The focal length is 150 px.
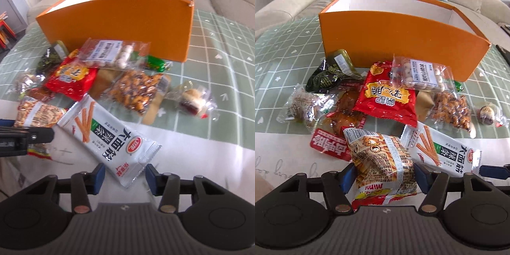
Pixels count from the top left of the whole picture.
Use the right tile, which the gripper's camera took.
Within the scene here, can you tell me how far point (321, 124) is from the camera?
0.611 ft

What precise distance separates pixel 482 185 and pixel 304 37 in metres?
0.476

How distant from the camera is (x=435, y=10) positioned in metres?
0.294

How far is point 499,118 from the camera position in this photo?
201 millimetres

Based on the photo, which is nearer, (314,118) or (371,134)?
(371,134)

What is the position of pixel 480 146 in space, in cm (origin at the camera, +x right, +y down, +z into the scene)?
(17.3, 3.3, 21.6)

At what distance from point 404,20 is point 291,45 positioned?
1.025 ft

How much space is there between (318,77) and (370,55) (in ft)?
0.320

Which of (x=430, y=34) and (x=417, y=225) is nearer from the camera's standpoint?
(x=417, y=225)

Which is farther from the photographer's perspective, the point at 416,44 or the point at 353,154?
the point at 416,44

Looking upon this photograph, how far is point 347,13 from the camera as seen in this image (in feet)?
0.528

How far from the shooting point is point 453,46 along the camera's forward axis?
0.200m

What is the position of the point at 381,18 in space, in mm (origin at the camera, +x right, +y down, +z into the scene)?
(-3, -160, 171)

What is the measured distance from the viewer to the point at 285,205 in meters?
0.052

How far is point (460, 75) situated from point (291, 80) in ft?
1.142

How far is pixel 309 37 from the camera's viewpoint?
314mm

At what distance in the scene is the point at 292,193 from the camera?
0.063 m
